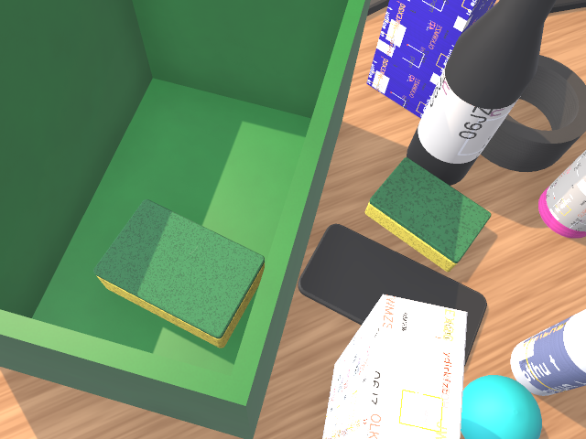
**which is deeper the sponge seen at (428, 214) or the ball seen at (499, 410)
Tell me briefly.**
The more distant is the sponge.

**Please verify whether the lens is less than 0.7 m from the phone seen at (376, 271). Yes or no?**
yes

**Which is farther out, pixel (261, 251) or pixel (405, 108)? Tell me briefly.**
Pixel (405, 108) is the farther one.

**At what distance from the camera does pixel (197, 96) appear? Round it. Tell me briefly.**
Roughly 0.52 m from the viewpoint.

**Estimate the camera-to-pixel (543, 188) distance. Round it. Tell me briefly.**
Around 0.50 m.

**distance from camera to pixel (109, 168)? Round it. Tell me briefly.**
Looks like 0.47 m.

